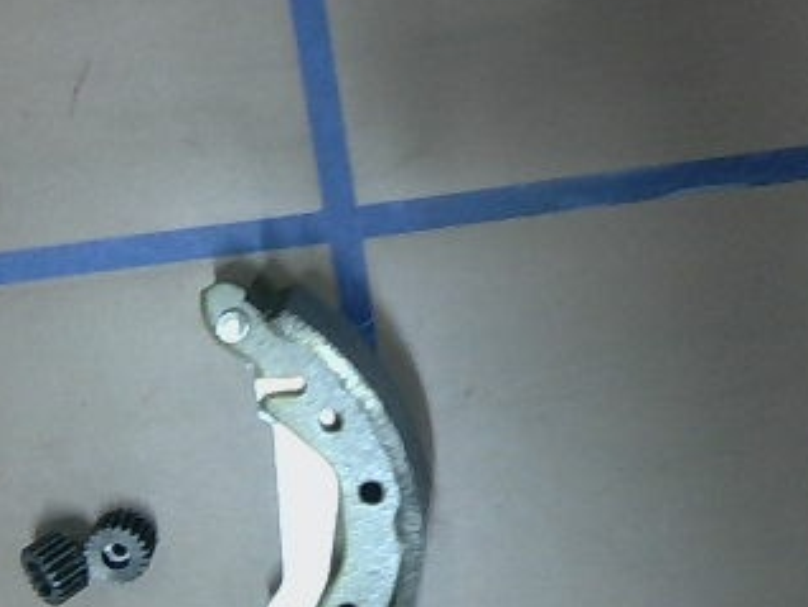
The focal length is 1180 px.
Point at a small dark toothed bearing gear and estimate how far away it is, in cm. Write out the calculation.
Location: (57, 565)
Edges: (38, 537), (75, 592)
Size in the image = sqrt((75 - 38)**2 + (592 - 537)**2) = 66 px
Actual size ~ 2.1 cm
Depth = focal length * actual size / size in the image = 1180 * 2.1 / 66 = 37.5 cm
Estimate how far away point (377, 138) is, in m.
0.345
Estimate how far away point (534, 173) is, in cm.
34.7
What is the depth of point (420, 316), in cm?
36.1
